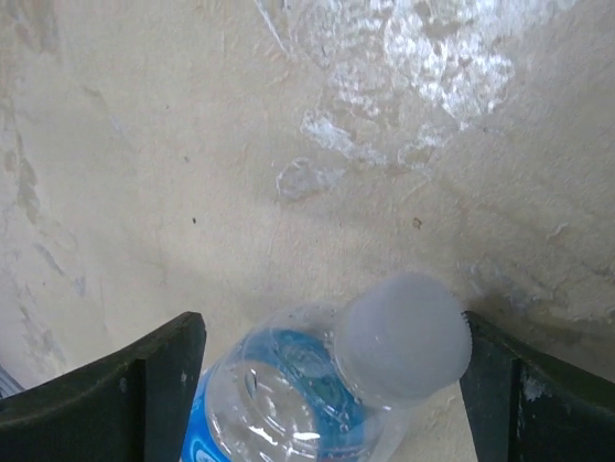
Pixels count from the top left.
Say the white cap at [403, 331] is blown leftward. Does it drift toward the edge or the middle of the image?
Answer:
the middle
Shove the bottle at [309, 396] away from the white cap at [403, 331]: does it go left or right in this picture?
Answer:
left
